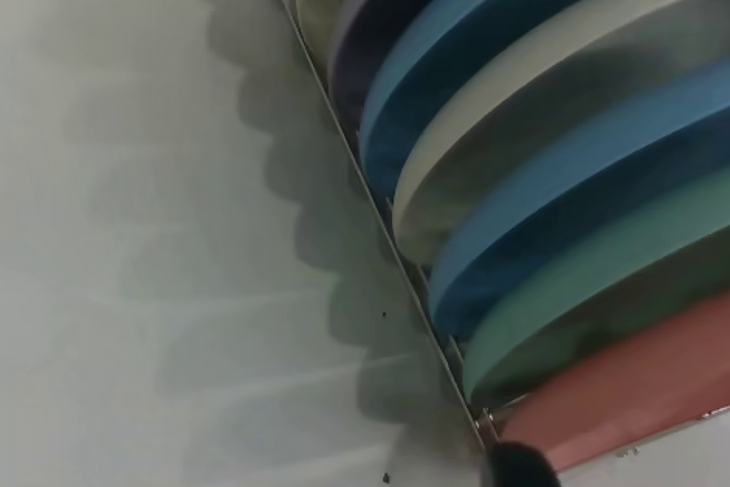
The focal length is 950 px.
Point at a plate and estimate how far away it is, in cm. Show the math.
Location: (688, 127)
Endpoints: (586, 122), (635, 207)
Span in pixels = sqrt((635 - 586)^2 + (207 - 122)^2) = 98 px
Physical span: about 3.4 cm
Distance from the camera = focal length * physical span / span in pixels = 950 * 3.4 / 98 = 33.0 cm
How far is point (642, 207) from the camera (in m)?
0.314
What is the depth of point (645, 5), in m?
0.314
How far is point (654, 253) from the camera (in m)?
0.307
